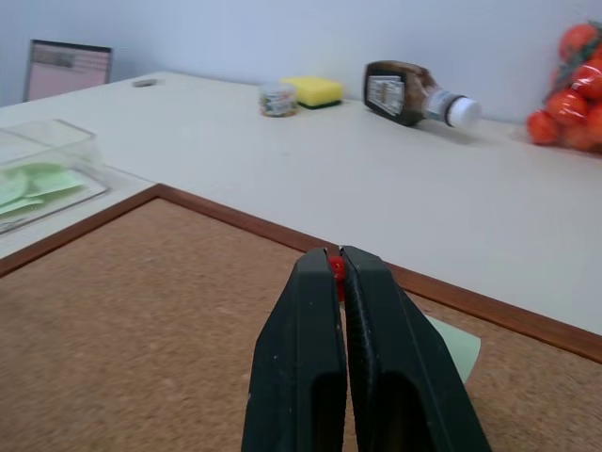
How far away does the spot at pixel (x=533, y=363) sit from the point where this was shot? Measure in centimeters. Approximately 17.7 centimeters.
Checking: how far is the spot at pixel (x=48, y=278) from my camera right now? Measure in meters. 0.232 meters.
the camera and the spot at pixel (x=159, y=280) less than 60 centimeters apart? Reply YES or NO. YES.
